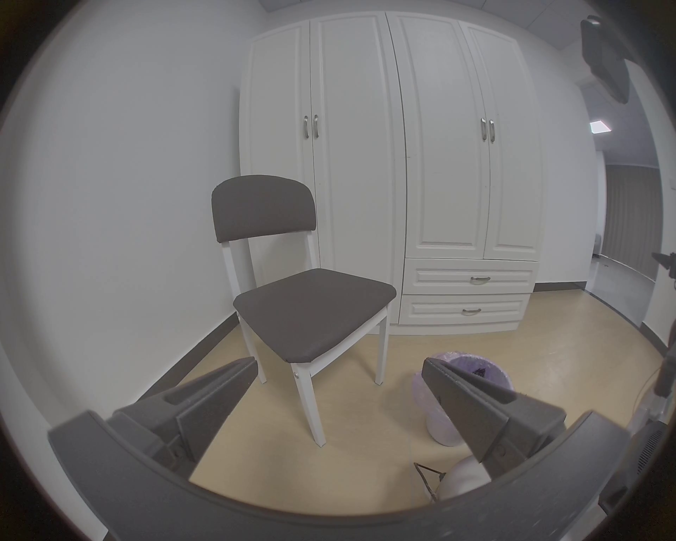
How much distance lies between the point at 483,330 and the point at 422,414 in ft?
2.187

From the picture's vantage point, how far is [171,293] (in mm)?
649

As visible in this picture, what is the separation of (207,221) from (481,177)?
4.458 ft

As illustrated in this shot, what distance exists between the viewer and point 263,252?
917 millimetres

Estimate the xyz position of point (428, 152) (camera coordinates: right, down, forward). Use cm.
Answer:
(38.2, -50.2, 63.5)

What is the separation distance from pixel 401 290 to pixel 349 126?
78.4 centimetres

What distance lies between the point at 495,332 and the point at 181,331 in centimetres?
170.4

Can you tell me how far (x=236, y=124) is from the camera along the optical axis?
0.889 metres

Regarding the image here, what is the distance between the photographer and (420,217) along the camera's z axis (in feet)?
2.411

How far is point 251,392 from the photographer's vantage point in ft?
2.063

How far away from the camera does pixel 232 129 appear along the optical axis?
869 millimetres

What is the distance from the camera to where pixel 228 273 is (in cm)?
51.8

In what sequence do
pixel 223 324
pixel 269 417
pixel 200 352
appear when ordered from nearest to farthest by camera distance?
pixel 269 417 < pixel 200 352 < pixel 223 324

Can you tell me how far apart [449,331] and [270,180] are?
112.4 centimetres

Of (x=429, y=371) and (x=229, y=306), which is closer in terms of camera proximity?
(x=429, y=371)

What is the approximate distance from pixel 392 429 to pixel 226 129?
167.3 centimetres

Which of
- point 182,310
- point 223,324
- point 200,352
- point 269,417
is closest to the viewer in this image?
point 269,417

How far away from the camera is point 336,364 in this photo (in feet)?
2.606

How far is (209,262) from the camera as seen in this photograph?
873mm

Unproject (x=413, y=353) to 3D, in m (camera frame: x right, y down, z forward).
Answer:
(0.374, 0.406, 0.817)

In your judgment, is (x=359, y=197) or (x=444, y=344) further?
(x=444, y=344)

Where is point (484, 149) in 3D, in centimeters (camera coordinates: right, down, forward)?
(64.7, -54.0, 57.2)

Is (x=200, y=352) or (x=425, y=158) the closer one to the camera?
(x=425, y=158)
